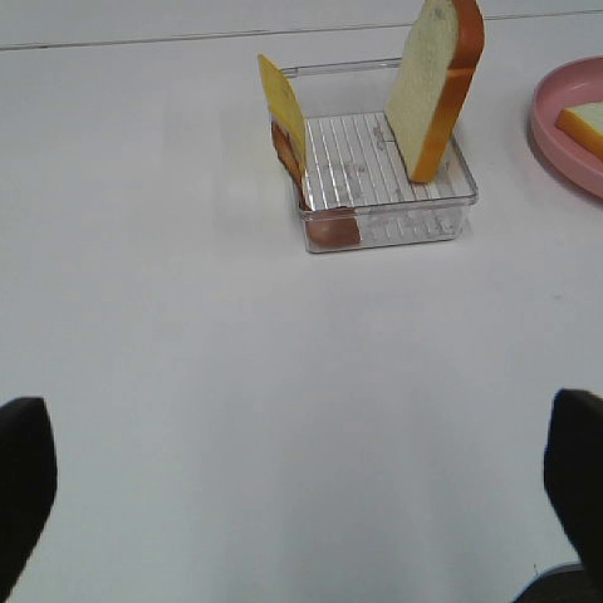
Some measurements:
Q1. how far to strafe and how far to raise or lower to aim at the slice seen at [444, 47]
A. left: 4 in; down: 3 in B. left: 4 in; up: 3 in C. right: 4 in; up: 3 in D. right: 4 in; down: 3 in
A1. C.

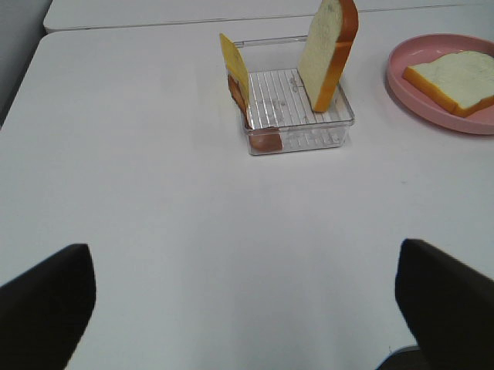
Q2. how far to strafe and how far to raise or lower to aim at the slice seen at [333, 28]
A. left: 4 in; up: 3 in B. right: 4 in; up: 3 in C. right: 4 in; down: 3 in D. left: 4 in; down: 3 in
A2. B.

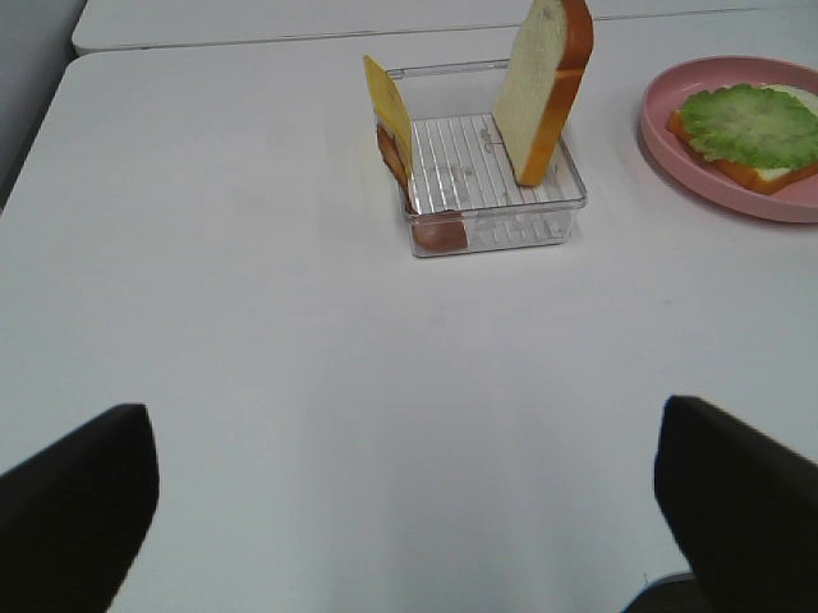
Q3. how far to strafe and how far to raise or lower to aim at the slice seen at [555, 37]
A. right: 4 in; down: 3 in B. left: 4 in; up: 3 in C. right: 4 in; up: 3 in D. left: 4 in; down: 3 in
A3. C.

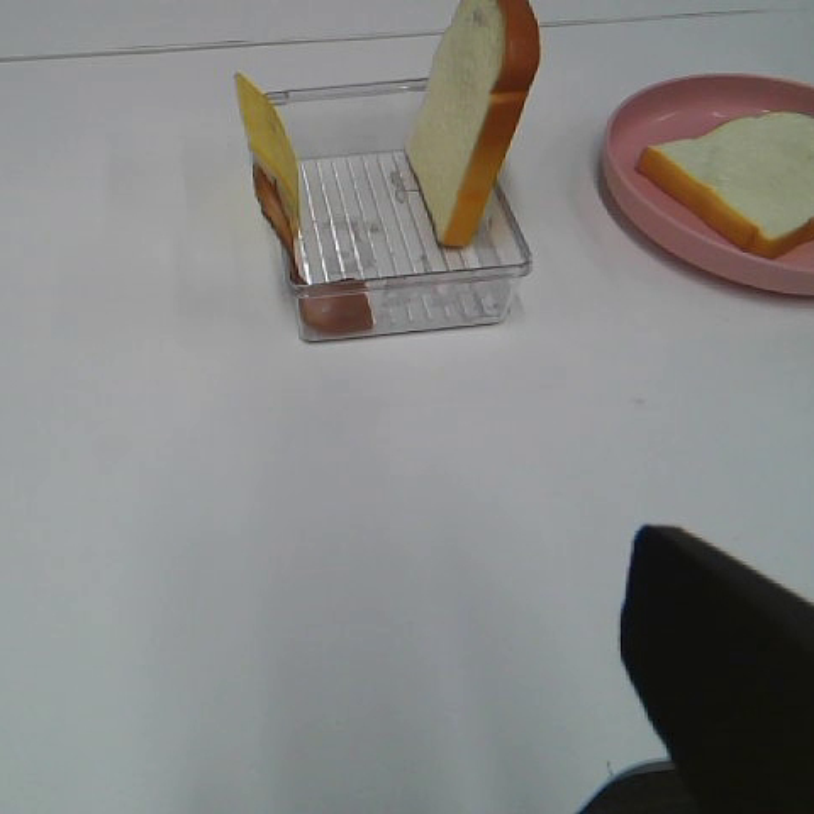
Q4. how far to strafe and how far to raise or lower to aim at the slice seen at [485, 63]
A. left: 4 in; down: 3 in B. right: 4 in; down: 3 in C. right: 4 in; up: 3 in D. left: 4 in; up: 3 in
A4. C.

